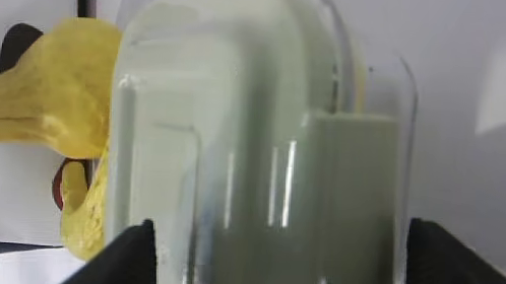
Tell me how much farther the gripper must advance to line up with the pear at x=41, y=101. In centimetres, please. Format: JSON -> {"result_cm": 13.3}
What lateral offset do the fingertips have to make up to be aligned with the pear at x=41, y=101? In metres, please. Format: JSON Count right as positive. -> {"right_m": -0.111}
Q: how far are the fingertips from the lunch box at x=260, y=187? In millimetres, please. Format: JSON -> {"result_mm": 24}
